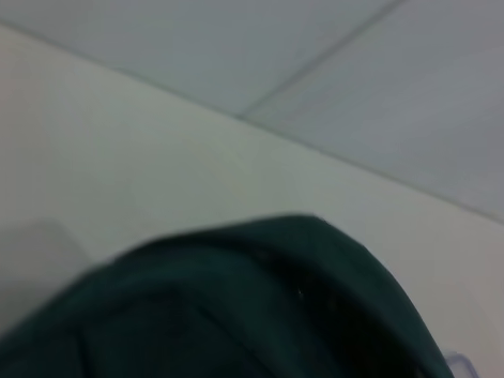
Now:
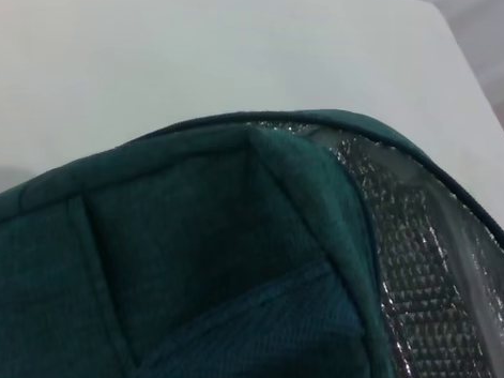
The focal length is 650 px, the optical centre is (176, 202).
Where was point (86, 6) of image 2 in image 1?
[276, 177]
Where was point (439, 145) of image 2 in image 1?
out of view
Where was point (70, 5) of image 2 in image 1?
[265, 174]
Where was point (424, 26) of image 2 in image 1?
out of view
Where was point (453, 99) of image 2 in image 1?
out of view
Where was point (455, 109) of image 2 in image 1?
out of view
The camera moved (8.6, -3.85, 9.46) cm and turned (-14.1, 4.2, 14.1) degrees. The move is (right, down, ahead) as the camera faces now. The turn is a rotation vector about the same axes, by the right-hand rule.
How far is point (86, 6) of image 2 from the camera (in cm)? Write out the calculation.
Same point in image 1: (276, 177)
Lens distortion: small
Without the rotation = (276, 177) rotated by (14.1, -4.2, -14.1) degrees = (202, -5)
Shift in x = 202 - 86 = 116 px
Pixels from centre = 202 - 176 = 26 px
Depth = (focal length · move right - pixels from centre · move ahead) / shift = (650 · 8.6 - 26 · 9.46) / 116 = (5590 - 245.96) / 116 = 5344.04 / 116 = 46.1 cm
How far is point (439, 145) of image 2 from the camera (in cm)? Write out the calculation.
Same point in image 1: out of view, so can't triangulate
Depth ≈ 71.2 cm
